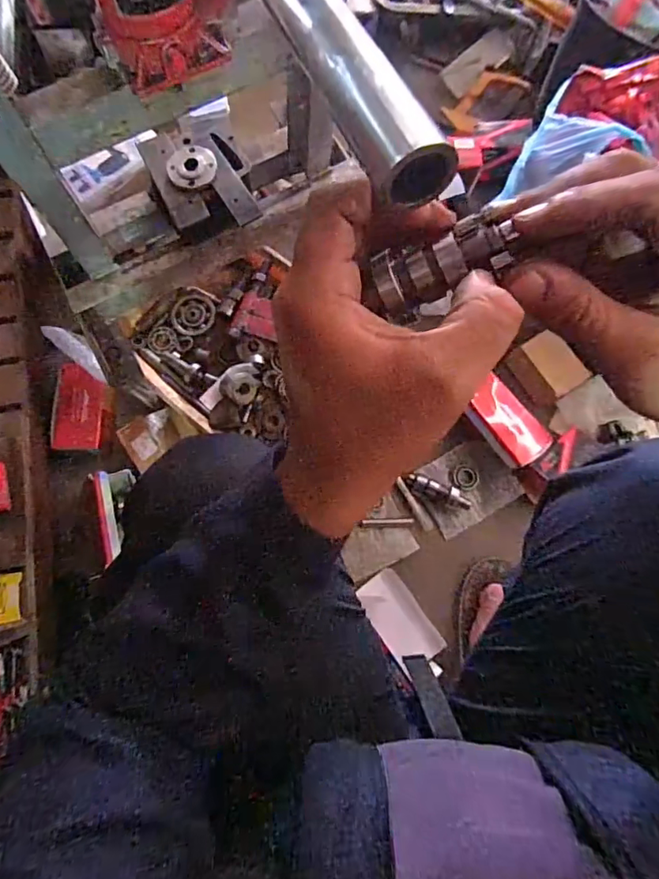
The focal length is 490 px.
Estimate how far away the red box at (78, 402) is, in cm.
70.2
